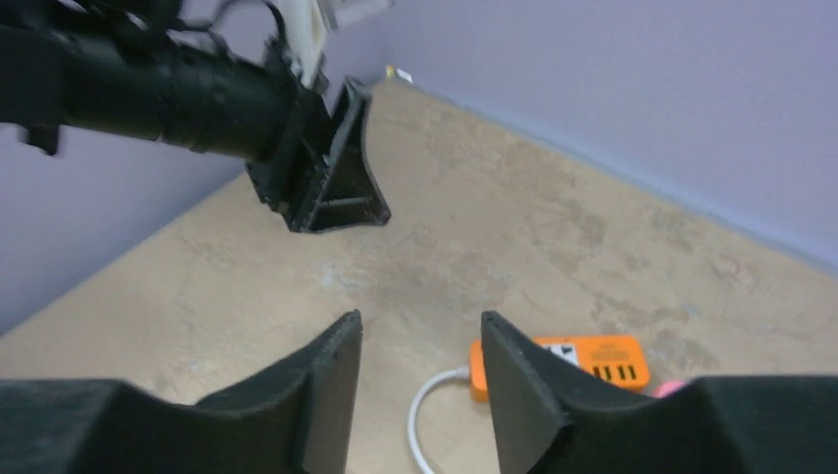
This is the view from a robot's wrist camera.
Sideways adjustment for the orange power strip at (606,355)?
0.166 m to the right.

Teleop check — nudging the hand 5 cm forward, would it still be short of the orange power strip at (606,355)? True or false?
True.

